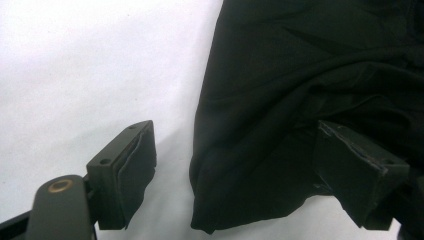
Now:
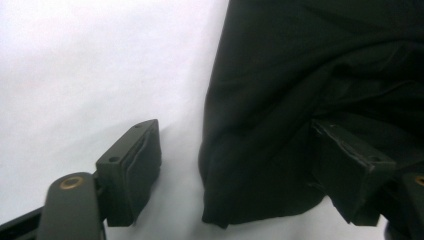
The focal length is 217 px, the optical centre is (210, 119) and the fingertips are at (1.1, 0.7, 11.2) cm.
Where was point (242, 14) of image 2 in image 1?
[228, 36]
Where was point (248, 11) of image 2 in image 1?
[234, 33]
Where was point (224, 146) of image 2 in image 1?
[212, 158]
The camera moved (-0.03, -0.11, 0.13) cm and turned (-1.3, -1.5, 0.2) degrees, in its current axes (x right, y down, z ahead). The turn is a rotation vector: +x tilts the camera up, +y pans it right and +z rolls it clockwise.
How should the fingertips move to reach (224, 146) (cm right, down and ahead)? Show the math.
Match in image 1: (212, 158)
Lens distortion: small
With the camera's turn undone = (212, 158) rotated by (1.3, 1.5, -0.2) degrees = (218, 153)
Parallax in y = 153 - 146 = 7 px, too small to triangulate
Depth by eye ≈ 8.8 cm
Right of the camera = (x - centre x) × depth / focal length = (224 - 210) × 8.8 / 217 = 0.6 cm
Down from the camera = (y - centre y) × depth / focal length = (146 - 119) × 8.8 / 217 = 1.1 cm
From the fingertips = (right, down, depth) - fingertips = (0.6, 1.1, 8.8) - (1.1, 0.7, 11.2) = (-0.5, 0.4, -2.4) cm
Between the fingers? yes
